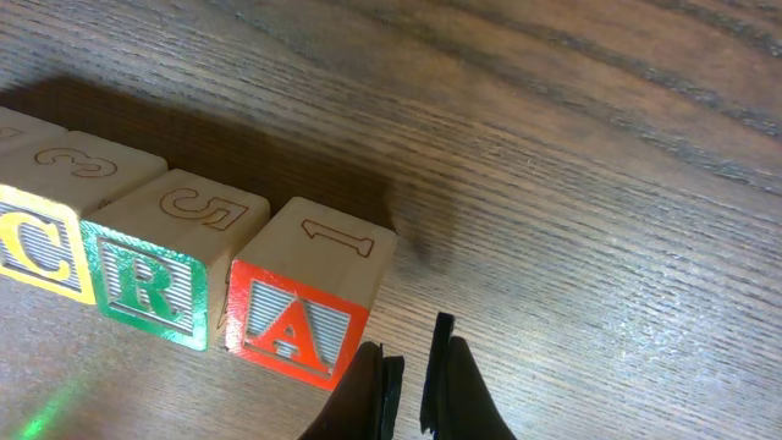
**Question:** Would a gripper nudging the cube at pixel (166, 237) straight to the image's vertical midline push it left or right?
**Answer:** Right.

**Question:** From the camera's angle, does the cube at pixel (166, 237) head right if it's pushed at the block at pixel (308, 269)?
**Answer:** Yes.

